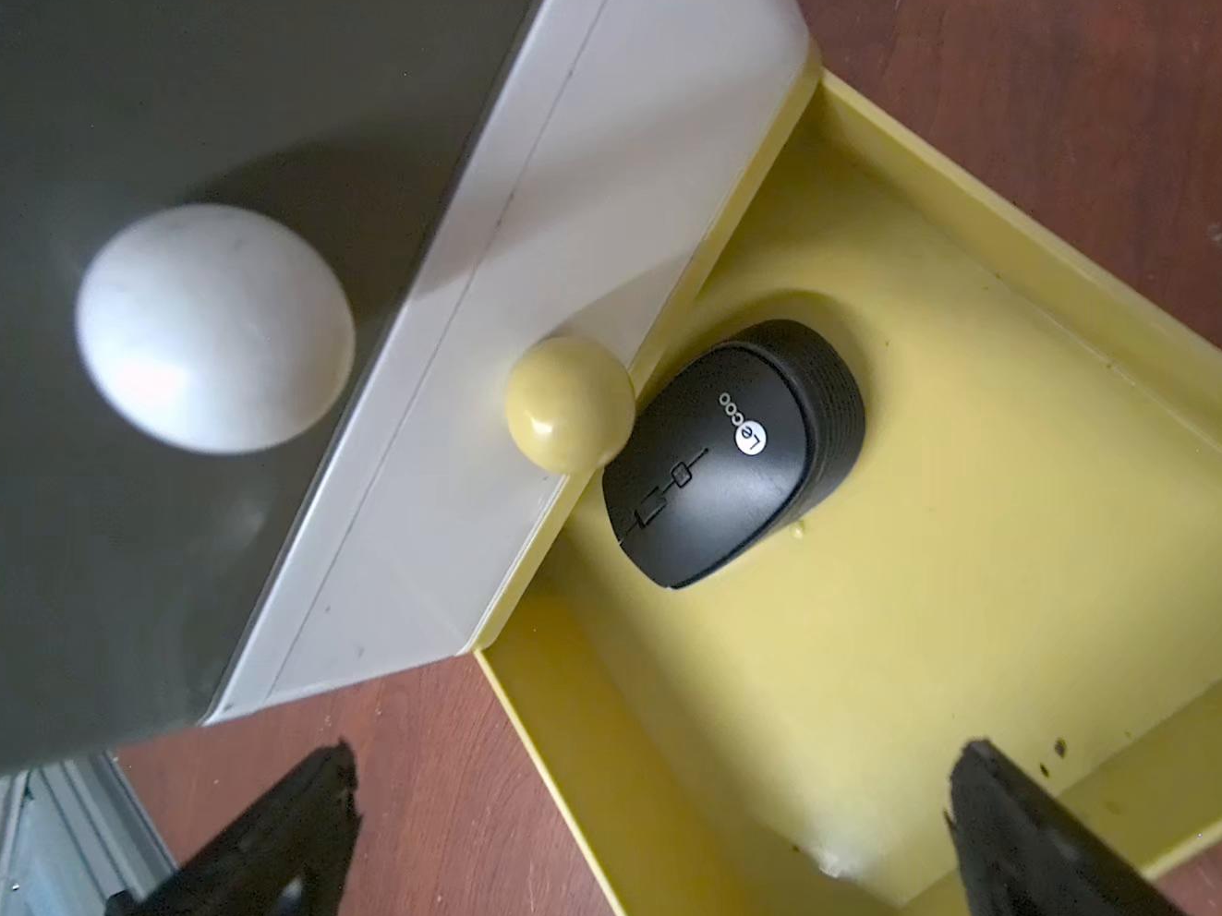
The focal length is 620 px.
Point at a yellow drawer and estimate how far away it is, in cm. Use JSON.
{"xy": [1107, 568], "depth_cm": 16.9}
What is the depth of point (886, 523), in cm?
19.9
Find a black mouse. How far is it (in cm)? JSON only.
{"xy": [744, 445], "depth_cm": 18.9}
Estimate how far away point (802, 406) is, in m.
0.18
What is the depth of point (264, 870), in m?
0.07
